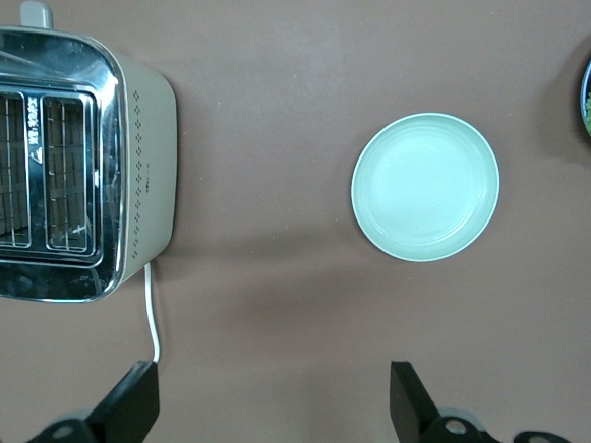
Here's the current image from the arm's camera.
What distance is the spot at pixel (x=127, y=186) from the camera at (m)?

0.362 m.

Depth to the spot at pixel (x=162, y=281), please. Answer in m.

0.563 m.

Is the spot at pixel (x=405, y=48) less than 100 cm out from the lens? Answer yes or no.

Yes.

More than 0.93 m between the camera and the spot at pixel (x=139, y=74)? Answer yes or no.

No.

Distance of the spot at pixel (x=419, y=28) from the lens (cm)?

50.3 cm.

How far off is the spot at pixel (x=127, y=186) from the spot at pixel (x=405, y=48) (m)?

0.383 m.

